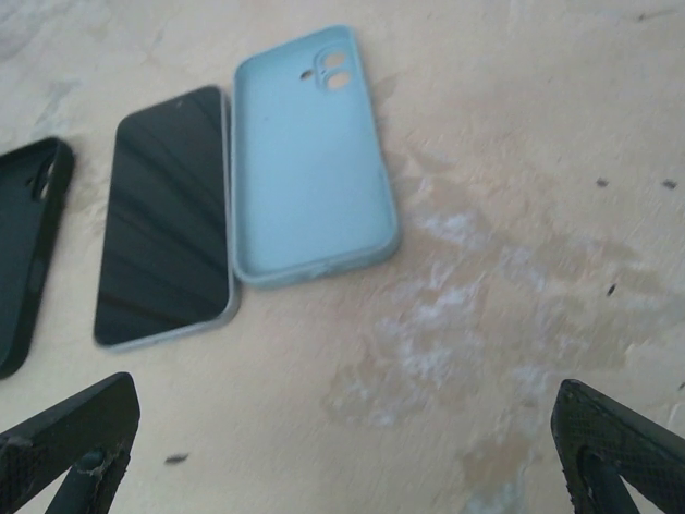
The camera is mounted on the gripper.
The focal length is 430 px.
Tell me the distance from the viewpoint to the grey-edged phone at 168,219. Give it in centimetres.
~21.3cm
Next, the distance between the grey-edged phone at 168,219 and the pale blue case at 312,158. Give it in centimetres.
~7.8cm
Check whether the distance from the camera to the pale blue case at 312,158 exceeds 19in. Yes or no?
no
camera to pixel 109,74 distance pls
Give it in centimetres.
~30.3cm
